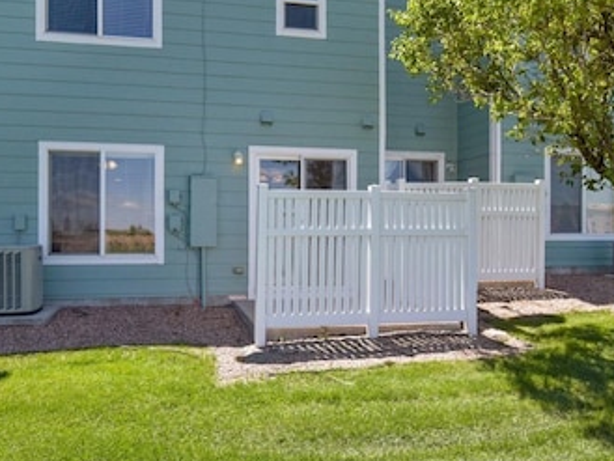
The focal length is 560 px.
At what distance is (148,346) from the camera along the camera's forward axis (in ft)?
18.8

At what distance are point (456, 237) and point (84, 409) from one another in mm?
4110

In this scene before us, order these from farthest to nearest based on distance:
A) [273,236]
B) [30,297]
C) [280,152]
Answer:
[280,152]
[30,297]
[273,236]

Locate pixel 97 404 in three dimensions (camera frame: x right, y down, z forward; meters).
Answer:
(-1.55, 1.28, 4.02)

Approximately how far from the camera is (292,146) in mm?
8603

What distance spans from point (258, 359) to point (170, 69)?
15.4 ft

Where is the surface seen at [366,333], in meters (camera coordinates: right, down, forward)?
(0.61, 1.11, 6.18)

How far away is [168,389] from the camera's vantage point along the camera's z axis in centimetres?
440

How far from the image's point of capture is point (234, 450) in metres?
3.41

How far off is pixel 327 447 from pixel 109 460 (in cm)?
132

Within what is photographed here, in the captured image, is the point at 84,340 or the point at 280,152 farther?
the point at 280,152

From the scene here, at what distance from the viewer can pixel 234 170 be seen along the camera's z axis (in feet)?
27.3

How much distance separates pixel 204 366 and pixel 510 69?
13.1 ft

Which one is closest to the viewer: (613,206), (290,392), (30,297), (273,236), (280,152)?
(290,392)

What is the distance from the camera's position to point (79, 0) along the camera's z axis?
301 inches

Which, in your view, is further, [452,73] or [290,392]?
[452,73]

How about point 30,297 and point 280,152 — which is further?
point 280,152

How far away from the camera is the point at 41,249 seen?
7.30 meters

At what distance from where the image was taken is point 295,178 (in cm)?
875

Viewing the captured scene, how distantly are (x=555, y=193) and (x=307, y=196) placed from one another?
652 centimetres

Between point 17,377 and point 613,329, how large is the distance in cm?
611

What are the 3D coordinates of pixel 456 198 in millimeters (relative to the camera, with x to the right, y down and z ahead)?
(1554, -336, 6227)

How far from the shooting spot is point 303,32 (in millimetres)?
8646
